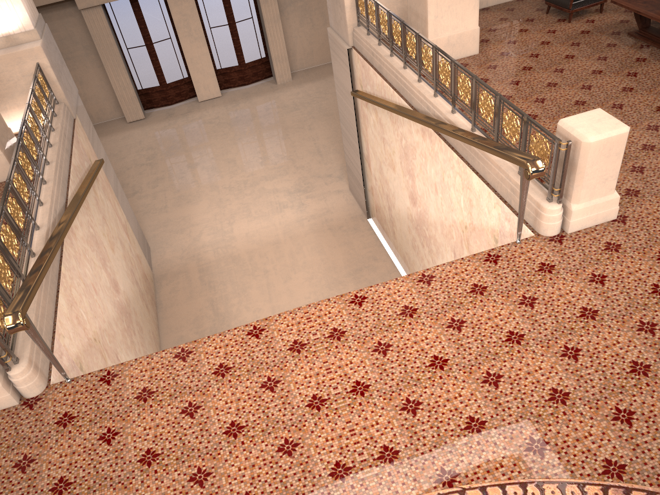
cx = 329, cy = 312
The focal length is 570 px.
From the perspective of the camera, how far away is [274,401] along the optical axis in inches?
151

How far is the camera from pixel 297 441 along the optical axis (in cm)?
359

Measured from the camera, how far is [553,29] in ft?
24.8

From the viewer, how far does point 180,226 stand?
35.8ft

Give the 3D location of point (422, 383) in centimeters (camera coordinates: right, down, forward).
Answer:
(61, 47, 377)

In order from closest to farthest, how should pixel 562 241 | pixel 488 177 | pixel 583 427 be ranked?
pixel 583 427
pixel 562 241
pixel 488 177

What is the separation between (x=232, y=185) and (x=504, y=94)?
659 cm

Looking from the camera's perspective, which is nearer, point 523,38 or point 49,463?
point 49,463

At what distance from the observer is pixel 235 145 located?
12895 mm

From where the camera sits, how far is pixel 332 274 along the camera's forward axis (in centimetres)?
925

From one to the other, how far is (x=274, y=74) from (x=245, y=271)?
304 inches

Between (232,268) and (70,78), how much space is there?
3691 mm

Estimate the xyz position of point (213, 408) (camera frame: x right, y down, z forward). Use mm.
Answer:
(-793, 652, 3870)

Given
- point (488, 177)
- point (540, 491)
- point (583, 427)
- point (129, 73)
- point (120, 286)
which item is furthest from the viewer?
point (129, 73)

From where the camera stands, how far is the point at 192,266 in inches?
392

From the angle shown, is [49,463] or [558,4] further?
[558,4]

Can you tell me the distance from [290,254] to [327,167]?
2766 millimetres

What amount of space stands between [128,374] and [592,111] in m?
4.03

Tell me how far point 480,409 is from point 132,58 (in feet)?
45.3

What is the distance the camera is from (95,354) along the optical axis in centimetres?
550

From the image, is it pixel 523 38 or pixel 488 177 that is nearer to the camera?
pixel 488 177

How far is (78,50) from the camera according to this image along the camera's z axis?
44.9ft

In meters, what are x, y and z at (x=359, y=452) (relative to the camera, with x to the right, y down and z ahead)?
(0.18, 0.86, 3.47)
